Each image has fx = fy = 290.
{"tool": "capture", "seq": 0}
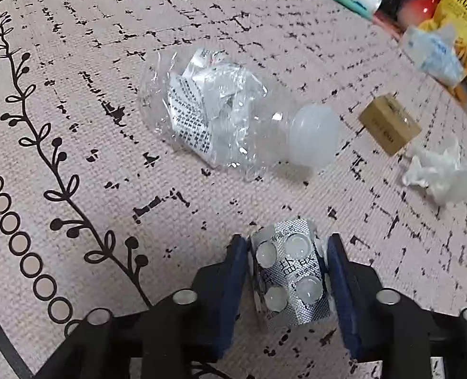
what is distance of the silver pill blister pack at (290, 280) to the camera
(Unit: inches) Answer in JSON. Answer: {"result_in": 4}
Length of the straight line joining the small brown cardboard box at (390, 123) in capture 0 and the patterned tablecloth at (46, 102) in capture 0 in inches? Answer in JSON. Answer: {"result_in": 9}
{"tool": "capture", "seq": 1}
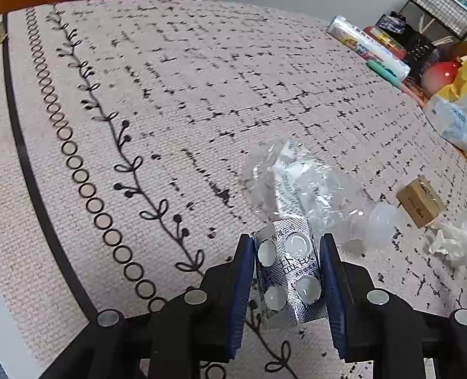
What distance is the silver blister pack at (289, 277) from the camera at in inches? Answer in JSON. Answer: {"result_in": 4}
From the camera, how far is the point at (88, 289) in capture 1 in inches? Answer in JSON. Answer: {"result_in": 5}
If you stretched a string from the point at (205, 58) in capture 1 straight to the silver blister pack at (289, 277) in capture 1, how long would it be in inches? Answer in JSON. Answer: {"result_in": 10}
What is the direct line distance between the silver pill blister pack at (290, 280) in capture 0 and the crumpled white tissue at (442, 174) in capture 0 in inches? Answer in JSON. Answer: {"result_in": 6}
